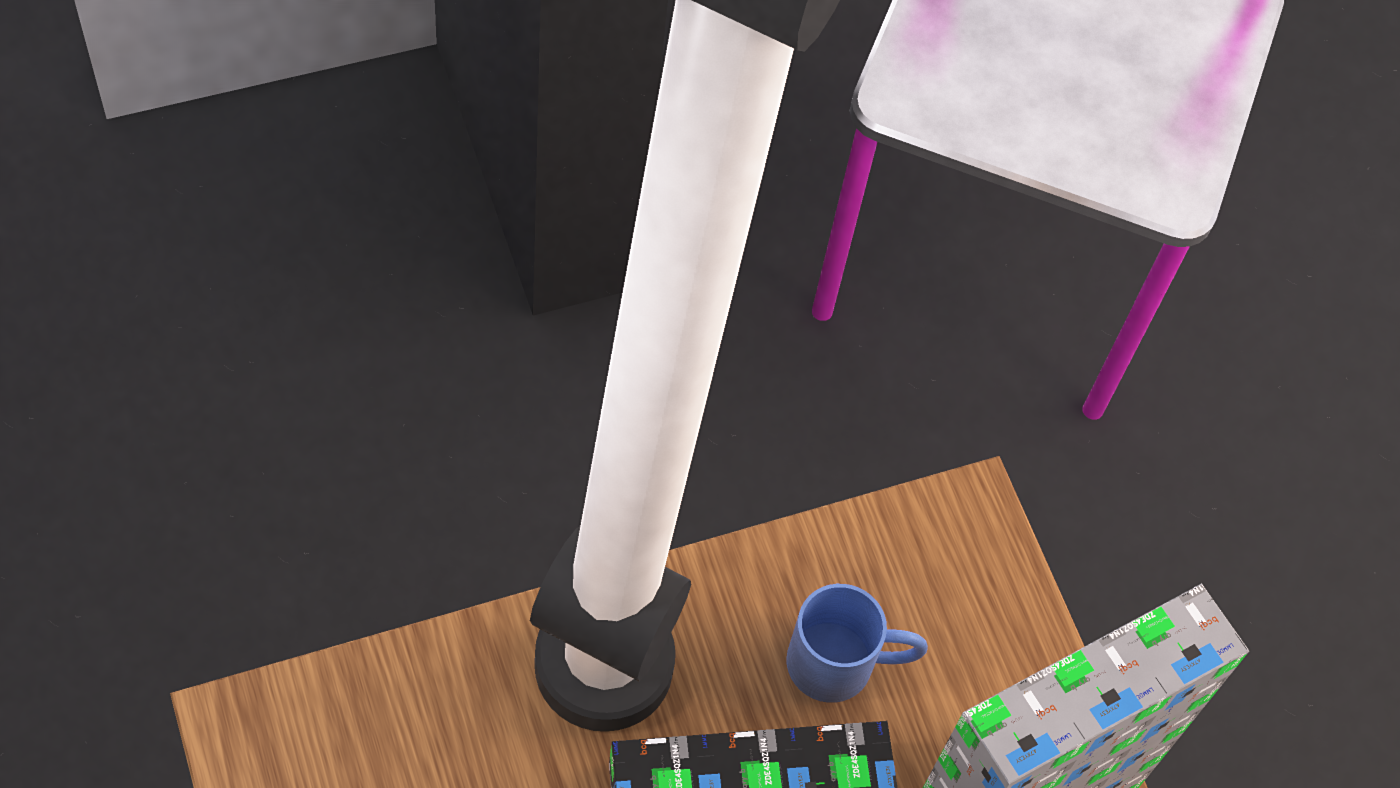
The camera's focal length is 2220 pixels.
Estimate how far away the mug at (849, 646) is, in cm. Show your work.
Physical span ≈ 8.9 cm
Opposite edges: (809, 696), (880, 608)
Span in pixels = √((880 − 809)² + (696 − 608)²) = 113 px
Distance from the camera = focal length × physical span ÷ span in pixels = 2220 × 8.9 ÷ 113 = 174.8 cm
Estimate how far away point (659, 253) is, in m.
1.240
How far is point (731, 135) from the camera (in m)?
1.149
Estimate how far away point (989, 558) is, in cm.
180.4
